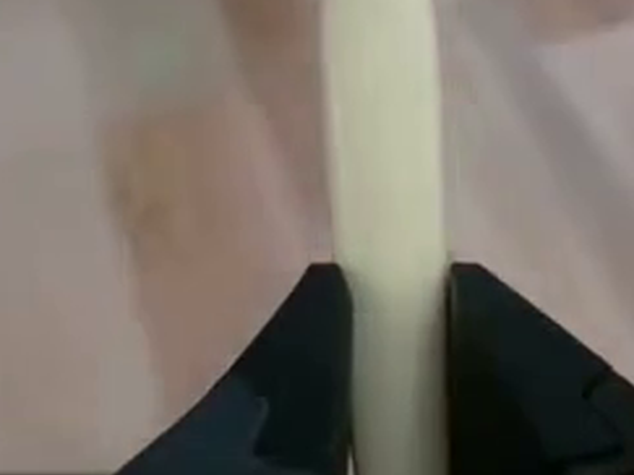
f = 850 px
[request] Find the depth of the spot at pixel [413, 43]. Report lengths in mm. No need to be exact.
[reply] 103 millimeters
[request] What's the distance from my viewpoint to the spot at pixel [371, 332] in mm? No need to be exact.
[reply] 94 millimeters
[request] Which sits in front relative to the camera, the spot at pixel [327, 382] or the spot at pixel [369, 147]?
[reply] the spot at pixel [327, 382]
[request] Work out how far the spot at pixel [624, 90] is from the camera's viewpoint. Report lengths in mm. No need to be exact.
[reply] 242 millimeters
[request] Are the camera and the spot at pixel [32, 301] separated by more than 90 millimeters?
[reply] yes
